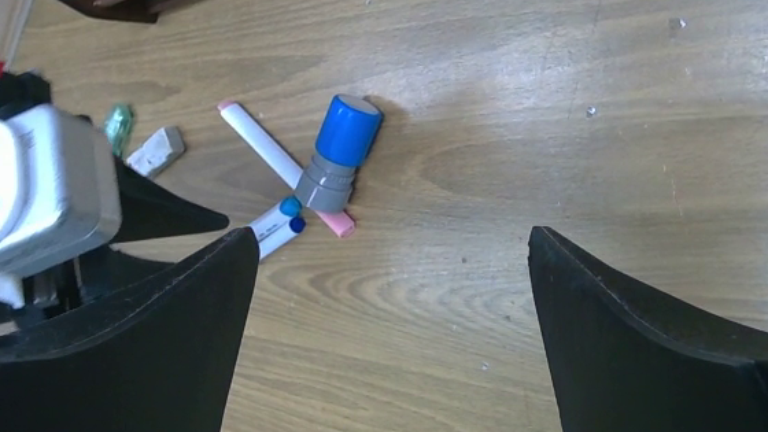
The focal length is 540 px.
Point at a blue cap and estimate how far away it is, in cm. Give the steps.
Pixel: (351, 121)
Edges: (335, 161), (362, 98)
Size in pixels = sqrt((362 - 335)^2 + (161 - 98)^2) = 69 px
Actual size: about 3.6 cm
Depth = focal length * actual size / size in pixels = 540 * 3.6 / 69 = 28.2 cm
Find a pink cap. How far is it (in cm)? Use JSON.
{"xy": [340, 221], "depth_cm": 30.6}
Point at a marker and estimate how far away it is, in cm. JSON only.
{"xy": [233, 111], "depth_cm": 34.4}
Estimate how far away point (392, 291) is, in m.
0.305
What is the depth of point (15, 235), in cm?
15.0
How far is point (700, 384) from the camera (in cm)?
6.0
